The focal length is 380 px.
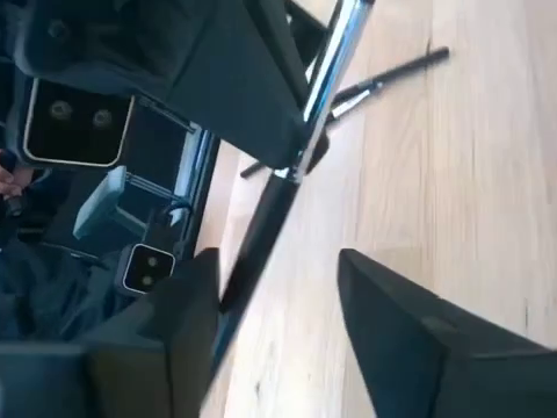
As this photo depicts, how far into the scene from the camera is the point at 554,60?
20.3 centimetres

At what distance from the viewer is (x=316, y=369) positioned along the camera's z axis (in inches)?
9.32

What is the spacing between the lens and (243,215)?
35.6cm

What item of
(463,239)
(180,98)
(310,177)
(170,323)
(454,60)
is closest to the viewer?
(170,323)

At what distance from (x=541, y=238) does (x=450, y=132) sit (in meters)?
0.080

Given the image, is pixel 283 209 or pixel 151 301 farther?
pixel 283 209

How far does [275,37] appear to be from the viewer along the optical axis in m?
0.098

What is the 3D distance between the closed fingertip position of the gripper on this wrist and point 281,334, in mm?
174

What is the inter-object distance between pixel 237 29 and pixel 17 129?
0.316ft

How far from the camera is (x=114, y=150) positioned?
161mm

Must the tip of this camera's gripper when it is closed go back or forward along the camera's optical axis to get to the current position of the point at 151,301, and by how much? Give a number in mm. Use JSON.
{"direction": "back", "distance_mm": 39}

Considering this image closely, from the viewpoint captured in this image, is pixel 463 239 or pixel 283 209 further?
pixel 463 239

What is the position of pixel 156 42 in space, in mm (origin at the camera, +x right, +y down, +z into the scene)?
(-33, -44, 98)

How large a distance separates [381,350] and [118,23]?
4.02 inches

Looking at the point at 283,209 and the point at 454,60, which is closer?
the point at 283,209

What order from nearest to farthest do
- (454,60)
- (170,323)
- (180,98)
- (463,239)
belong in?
(170,323) < (180,98) < (463,239) < (454,60)

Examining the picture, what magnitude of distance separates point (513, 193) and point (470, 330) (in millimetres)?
154

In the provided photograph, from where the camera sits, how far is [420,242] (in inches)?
8.59

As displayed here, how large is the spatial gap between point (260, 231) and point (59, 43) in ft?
0.235

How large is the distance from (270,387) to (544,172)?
0.203 m

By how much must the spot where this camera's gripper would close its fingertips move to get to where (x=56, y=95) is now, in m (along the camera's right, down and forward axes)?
(-0.087, -0.062, 0.028)

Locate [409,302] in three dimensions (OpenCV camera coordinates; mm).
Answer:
(25, 18, 76)

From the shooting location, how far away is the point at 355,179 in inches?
10.70

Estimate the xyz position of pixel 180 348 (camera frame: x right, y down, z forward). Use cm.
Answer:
(-1.7, 2.4, 6.2)

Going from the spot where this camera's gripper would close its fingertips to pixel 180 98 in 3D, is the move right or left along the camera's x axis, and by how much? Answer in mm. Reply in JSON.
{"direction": "left", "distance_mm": 29}

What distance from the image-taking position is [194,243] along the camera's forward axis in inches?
15.39

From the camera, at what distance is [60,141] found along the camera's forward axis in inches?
5.67
